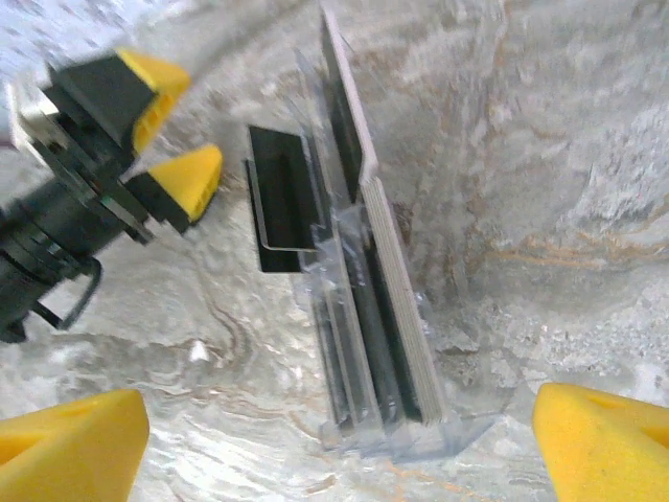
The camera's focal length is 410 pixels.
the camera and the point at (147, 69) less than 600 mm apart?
Yes.

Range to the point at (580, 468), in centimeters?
7.8 cm.

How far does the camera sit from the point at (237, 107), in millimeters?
376 mm.

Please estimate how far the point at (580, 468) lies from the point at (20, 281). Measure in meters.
0.295 m.

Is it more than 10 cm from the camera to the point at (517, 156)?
Yes.

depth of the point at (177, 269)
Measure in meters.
0.376 m.

